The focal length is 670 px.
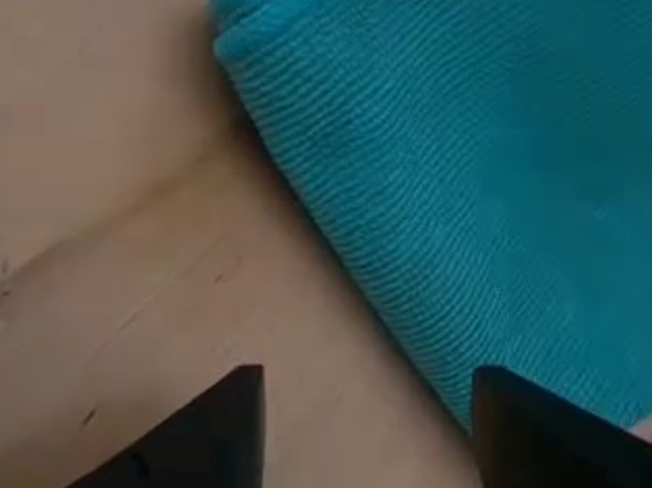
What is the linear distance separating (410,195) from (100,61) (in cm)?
6.2

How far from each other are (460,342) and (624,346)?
0.058 m

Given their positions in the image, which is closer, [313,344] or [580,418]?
[580,418]

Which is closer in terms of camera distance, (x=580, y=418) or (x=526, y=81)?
(x=580, y=418)

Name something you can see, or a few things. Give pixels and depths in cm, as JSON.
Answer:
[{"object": "towel", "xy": [539, 133], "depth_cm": 15.6}]

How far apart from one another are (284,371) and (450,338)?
39 millimetres

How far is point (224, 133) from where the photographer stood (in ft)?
0.399

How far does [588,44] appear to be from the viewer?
0.153 m

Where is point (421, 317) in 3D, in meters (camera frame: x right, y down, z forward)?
(0.019, 0.015, 0.137)

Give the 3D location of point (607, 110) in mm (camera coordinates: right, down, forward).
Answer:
(67, -32, 163)

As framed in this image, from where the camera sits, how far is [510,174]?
6.02 inches

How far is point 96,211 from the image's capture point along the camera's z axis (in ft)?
0.325

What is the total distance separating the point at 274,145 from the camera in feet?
0.399

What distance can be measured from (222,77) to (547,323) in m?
0.092

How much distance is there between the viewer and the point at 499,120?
0.488ft

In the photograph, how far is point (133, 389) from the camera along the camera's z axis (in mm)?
97

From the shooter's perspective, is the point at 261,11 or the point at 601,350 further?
the point at 601,350

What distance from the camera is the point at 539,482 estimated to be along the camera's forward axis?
0.079 metres
